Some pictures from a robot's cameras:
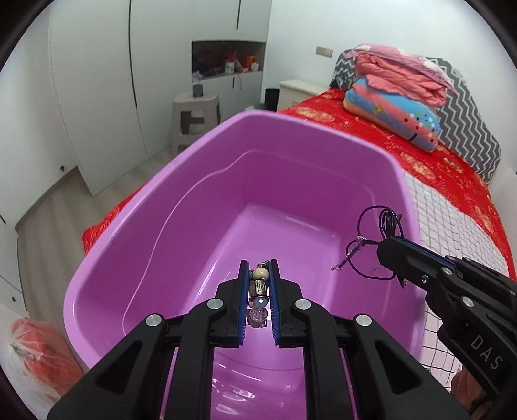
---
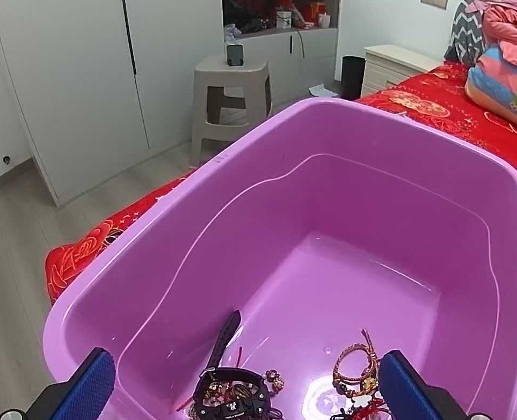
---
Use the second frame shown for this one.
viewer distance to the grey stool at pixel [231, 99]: 1.436 metres
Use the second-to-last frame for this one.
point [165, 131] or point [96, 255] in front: Point [96, 255]
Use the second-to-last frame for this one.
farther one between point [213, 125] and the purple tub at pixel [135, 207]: Point [213, 125]
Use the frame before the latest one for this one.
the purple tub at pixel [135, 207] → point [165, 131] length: 1.466 metres
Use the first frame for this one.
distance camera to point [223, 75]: 1.493 metres
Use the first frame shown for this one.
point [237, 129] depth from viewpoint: 0.260 metres
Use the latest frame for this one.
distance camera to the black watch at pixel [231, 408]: 0.219 metres
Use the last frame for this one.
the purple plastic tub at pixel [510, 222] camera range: 0.224 metres
